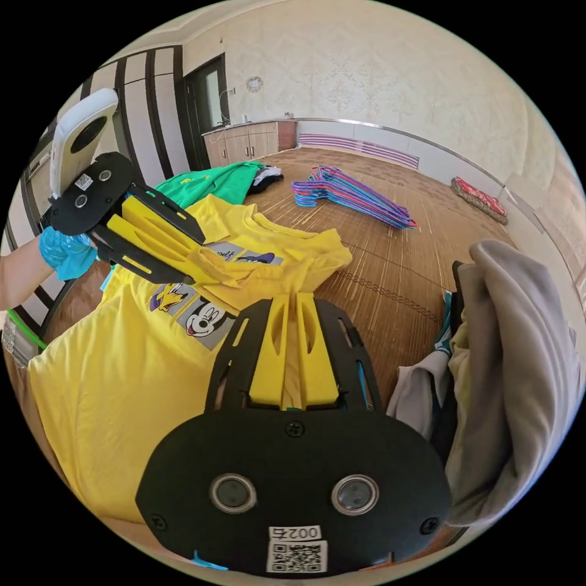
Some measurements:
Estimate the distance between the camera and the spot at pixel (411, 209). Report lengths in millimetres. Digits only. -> 505
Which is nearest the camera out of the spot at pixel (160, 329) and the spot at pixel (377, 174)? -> spot at pixel (160, 329)
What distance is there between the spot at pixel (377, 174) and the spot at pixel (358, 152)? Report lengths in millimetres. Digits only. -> 873
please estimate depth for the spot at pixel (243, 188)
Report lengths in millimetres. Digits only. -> 459
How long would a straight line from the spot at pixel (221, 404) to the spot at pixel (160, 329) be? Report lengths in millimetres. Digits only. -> 233
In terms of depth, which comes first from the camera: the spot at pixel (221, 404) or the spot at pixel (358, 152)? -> spot at pixel (221, 404)
